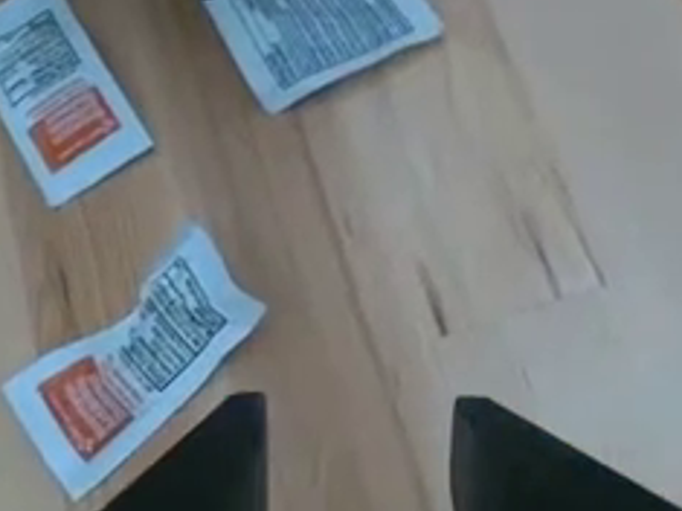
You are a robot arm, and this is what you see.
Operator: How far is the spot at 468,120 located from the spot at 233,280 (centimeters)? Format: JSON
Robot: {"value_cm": 6.9}
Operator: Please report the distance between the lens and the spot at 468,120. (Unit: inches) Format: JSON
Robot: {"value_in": 9.1}
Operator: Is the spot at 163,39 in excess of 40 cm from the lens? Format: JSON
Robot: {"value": false}
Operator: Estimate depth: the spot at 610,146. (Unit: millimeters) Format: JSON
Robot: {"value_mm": 225}
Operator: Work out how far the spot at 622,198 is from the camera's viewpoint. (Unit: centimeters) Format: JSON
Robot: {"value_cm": 22.0}
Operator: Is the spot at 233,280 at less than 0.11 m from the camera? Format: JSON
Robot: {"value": false}
